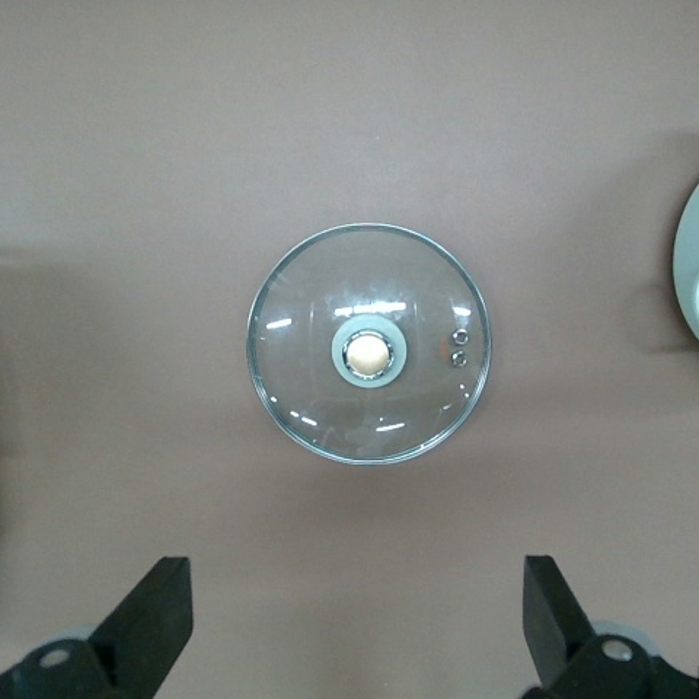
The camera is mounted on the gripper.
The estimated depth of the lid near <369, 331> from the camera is 0.53 m.
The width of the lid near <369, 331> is 0.24 m.
